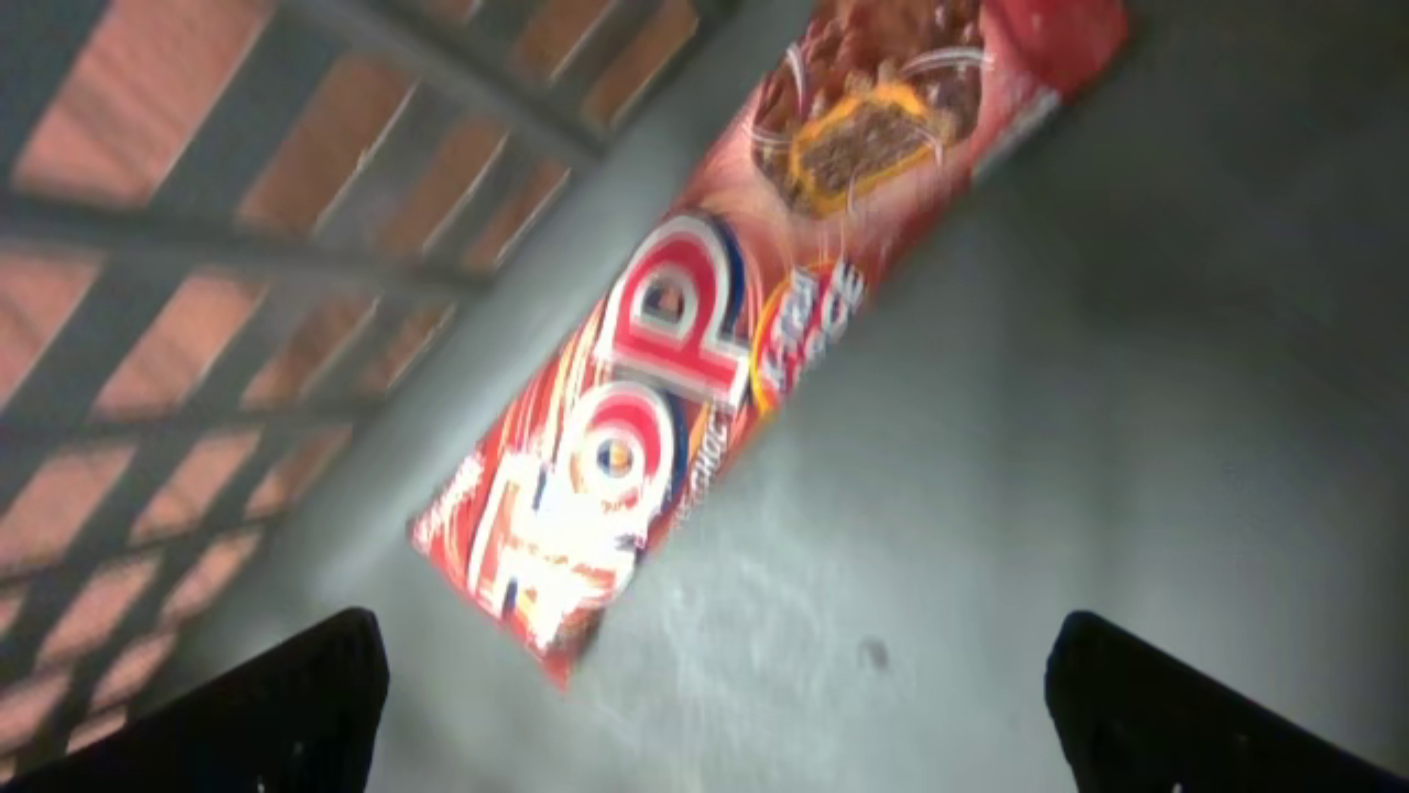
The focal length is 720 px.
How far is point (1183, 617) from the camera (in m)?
0.143
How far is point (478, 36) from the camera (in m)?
0.096
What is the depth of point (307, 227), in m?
0.099
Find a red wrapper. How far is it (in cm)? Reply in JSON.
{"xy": [912, 84], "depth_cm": 12.6}
